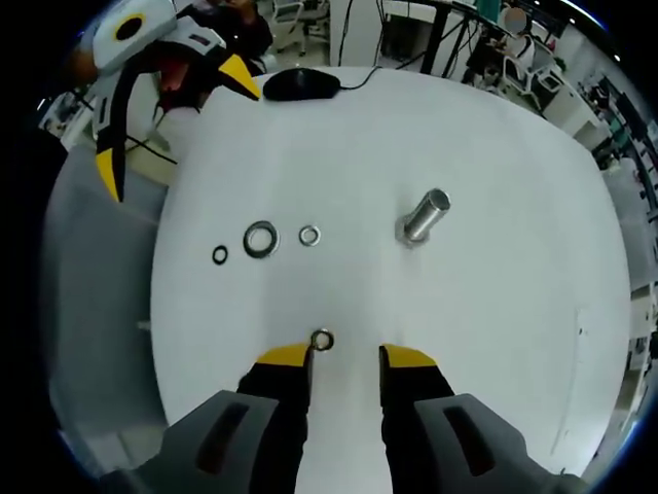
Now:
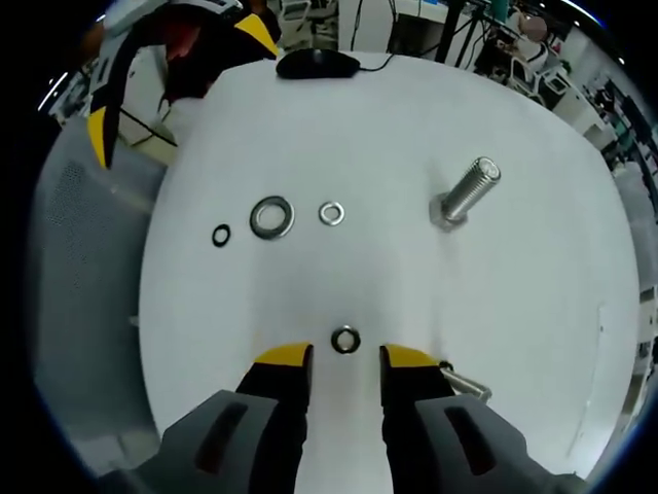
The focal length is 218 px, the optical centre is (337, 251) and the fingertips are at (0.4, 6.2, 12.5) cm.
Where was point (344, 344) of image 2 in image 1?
[320, 343]
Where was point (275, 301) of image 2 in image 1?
[267, 309]
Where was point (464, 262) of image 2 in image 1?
[426, 275]
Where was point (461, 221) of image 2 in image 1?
[422, 240]
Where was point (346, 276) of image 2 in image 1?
[324, 289]
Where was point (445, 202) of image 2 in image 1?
[407, 224]
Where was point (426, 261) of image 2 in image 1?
[391, 275]
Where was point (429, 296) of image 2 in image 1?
[394, 306]
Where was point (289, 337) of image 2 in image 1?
[281, 340]
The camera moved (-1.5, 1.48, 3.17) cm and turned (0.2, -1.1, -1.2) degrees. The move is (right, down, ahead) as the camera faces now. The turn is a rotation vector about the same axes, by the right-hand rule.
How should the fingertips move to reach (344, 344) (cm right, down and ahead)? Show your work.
Same point in image 1: (320, 343)
Lens distortion: small
Corrected for the turn = (320, 343) rotated by (-0.2, 1.1, 1.2) degrees = (322, 343)
Parallax in x = 322 - 344 = -22 px
Pixels from centre = 322 - 337 = -15 px
Depth = (focal length * move right - pixels from centre * move ahead) / parallax = (218 * (-1.5) - (-15) * 3.17) / (-22) = (-327 - (-47.55)) / (-22) = -279.45 / (-22) = 12.7 cm
Right of the camera ≈ 0.5 cm
Down from the camera ≈ 5.8 cm
Offset = (right, down, depth) - fingertips = (0.5, 5.8, 12.7) - (0.4, 6.2, 12.5) = (0.1, -0.4, 0.2) cm
Is that point where the fingertips would close? yes
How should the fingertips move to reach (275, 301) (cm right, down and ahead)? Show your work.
Same point in image 1: (267, 309)
Lens distortion: small
Corrected for the turn = (267, 309) rotated by (-0.2, 1.1, 1.2) degrees = (270, 308)
Parallax in y = 308 - 301 = 7 px, too small to triangulate
Depth by eye ≈ 14.3 cm
Right of the camera ≈ -4.3 cm
Down from the camera ≈ 3.4 cm
Offset = (right, down, depth) - fingertips = (-4.3, 3.4, 14.3) - (0.4, 6.2, 12.5) = (-4.7, -2.8, 1.8) cm
Is that point where the fingertips would close? no
